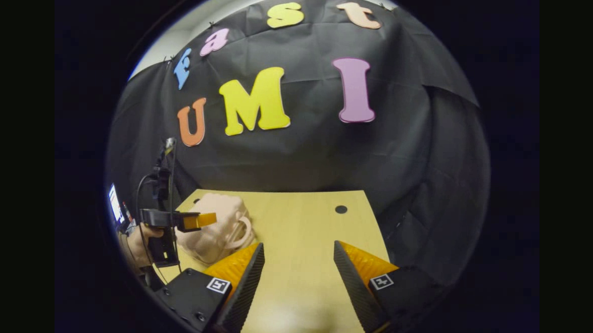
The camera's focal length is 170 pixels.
From the viewpoint of this photo, point 275,62 is 61.4 centimeters away.
Point 190,171 and point 216,112 sit about 49.1 centimeters from each other.
Looking at point 217,111 and point 330,284, the camera sits closer to point 330,284.
